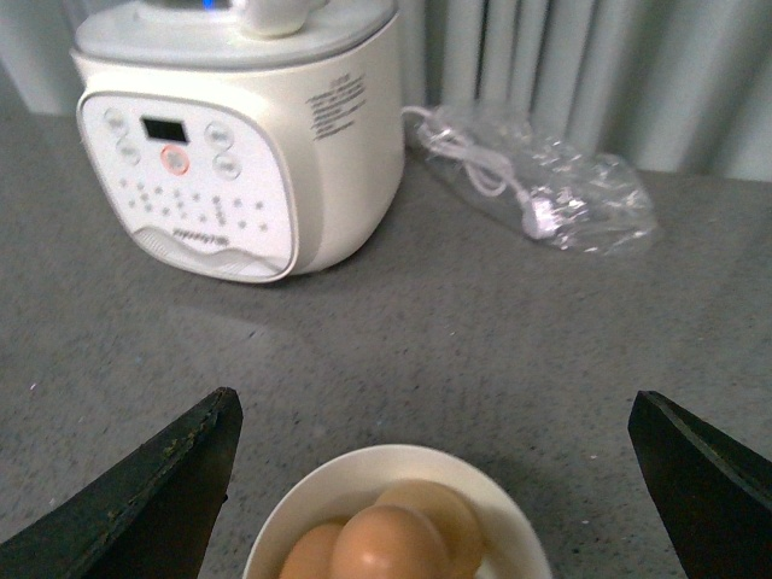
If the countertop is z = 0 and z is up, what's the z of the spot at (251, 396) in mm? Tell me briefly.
Its height is 0 millimetres.
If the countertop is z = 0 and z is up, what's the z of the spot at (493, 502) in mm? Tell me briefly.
It's 46 millimetres up.
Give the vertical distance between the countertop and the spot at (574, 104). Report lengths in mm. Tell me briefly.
It's 61 millimetres up.
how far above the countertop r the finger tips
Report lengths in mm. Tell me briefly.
I'd estimate 164 millimetres.
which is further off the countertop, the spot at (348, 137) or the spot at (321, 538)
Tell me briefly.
It's the spot at (348, 137).
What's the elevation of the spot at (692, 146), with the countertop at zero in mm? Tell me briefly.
Its height is 23 millimetres.
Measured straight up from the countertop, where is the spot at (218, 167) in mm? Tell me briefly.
It's 114 millimetres up.
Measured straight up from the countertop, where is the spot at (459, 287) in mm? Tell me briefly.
It's 0 millimetres up.
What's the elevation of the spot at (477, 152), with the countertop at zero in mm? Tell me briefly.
Its height is 35 millimetres.
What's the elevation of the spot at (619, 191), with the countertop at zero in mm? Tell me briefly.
It's 46 millimetres up.
